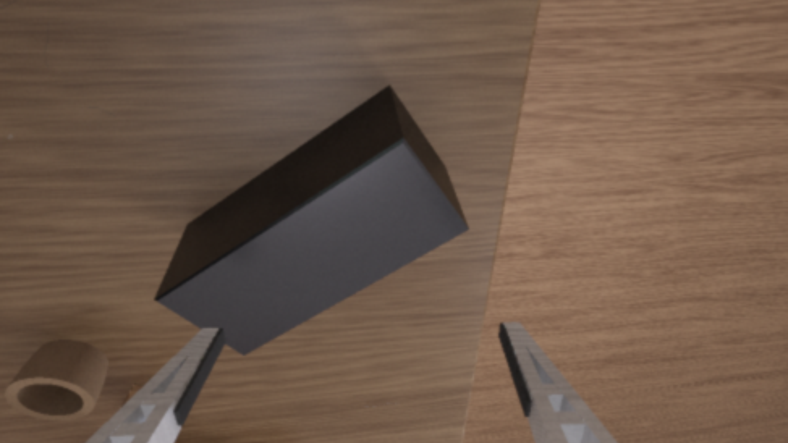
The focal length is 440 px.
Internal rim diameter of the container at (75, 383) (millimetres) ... 24
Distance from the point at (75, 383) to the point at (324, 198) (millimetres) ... 152
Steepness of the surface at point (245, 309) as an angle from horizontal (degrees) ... 0
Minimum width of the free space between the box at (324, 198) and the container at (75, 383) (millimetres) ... 84
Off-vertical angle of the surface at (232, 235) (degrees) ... 0
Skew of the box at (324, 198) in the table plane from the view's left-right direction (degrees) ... 34
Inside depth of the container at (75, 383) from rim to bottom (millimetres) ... 16
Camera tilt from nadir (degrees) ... 37
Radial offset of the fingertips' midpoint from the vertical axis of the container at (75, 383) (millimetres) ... 156
